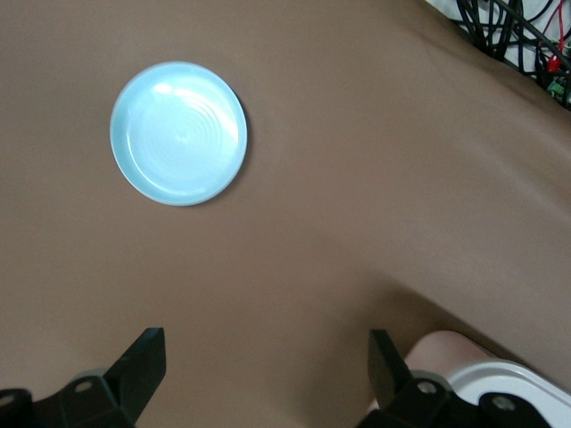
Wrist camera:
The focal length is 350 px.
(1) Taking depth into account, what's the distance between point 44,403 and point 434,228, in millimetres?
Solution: ~455 millimetres
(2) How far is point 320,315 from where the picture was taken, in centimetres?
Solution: Roughly 48.7 centimetres.
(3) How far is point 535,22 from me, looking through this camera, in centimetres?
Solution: Point 535,22 sits about 43.3 centimetres away.
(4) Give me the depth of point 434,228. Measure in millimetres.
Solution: Its depth is about 466 millimetres.
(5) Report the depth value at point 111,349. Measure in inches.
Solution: It's about 20.0 inches away.
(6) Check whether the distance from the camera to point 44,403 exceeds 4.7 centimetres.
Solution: Yes.
